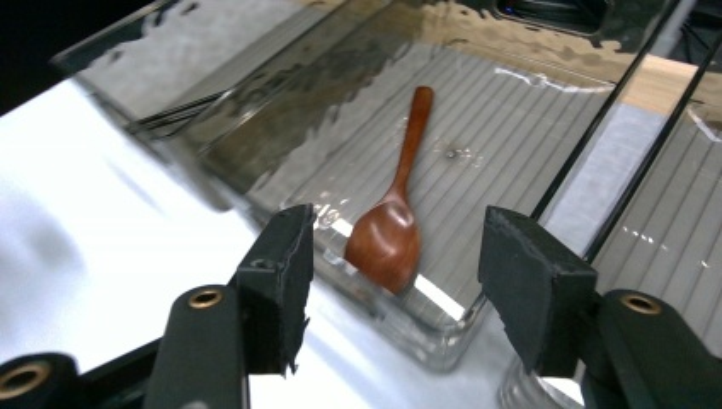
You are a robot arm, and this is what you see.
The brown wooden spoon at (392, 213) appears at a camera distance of 216 mm.
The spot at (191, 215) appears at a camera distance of 268 mm.
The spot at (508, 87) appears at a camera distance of 290 mm.
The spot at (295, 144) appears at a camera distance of 271 mm.
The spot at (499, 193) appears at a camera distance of 236 mm.
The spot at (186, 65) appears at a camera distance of 342 mm.
